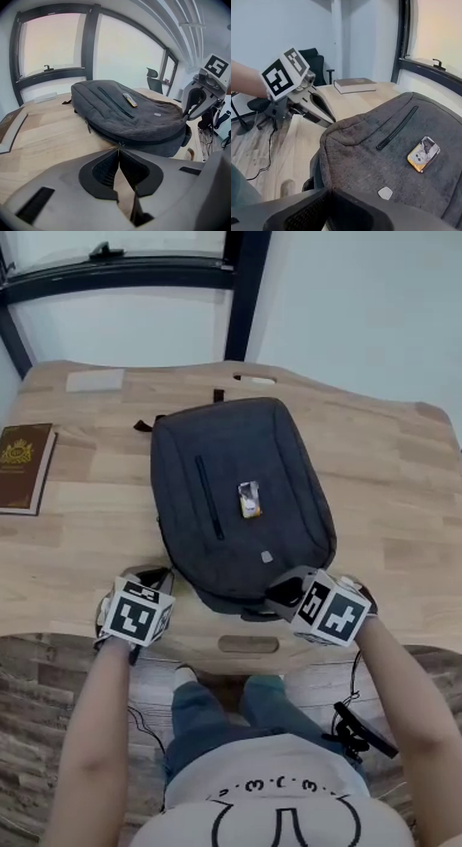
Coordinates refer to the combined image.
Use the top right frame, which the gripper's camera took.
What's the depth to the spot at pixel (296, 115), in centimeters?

Approximately 38.9 centimeters.

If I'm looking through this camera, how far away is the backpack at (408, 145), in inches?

Estimated at 7.5 inches.

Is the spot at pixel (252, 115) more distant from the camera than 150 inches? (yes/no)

No

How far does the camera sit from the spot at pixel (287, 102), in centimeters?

That's 18.0 centimeters.

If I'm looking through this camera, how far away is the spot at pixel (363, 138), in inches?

That's 8.5 inches.

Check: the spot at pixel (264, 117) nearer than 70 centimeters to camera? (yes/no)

No

